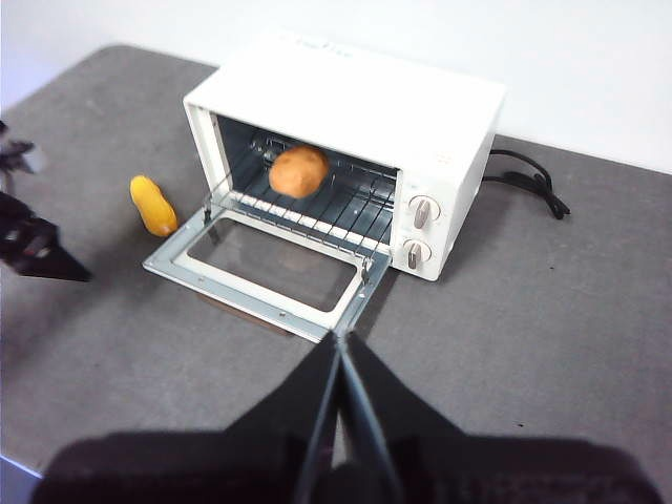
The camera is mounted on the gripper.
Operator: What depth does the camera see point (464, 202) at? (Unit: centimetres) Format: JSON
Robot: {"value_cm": 61.4}
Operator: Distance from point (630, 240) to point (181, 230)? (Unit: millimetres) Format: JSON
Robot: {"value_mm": 675}
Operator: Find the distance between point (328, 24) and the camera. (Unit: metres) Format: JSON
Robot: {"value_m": 0.877}
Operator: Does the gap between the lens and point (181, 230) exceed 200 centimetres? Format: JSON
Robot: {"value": false}
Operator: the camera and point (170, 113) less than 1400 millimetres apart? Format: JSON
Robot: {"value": true}
